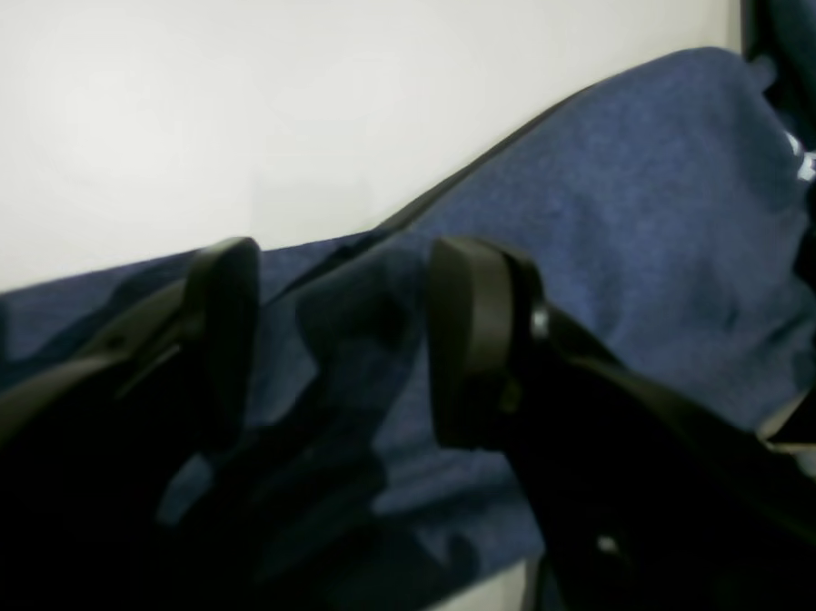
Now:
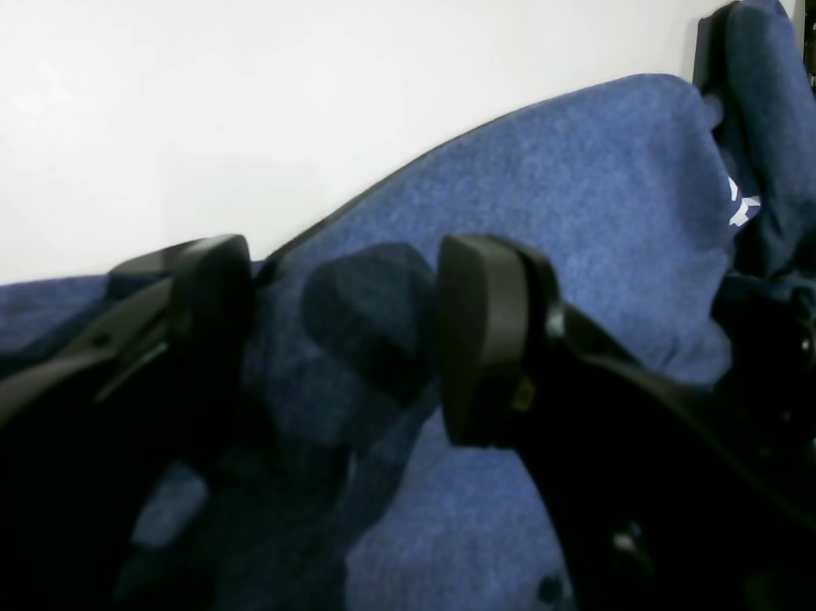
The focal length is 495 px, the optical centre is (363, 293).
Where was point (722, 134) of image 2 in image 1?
[778, 93]
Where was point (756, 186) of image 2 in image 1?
out of view
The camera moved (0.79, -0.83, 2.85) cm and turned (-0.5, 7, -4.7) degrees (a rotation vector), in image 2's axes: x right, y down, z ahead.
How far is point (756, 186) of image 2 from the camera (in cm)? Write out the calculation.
Same point in image 1: out of view, so can't triangulate
Depth ≈ 26.6 cm
